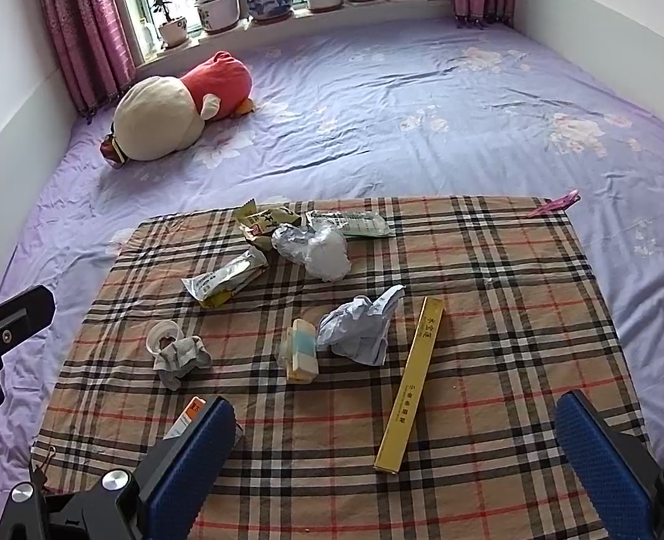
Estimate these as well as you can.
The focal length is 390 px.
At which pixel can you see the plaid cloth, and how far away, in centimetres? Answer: (494,282), 34.4 centimeters
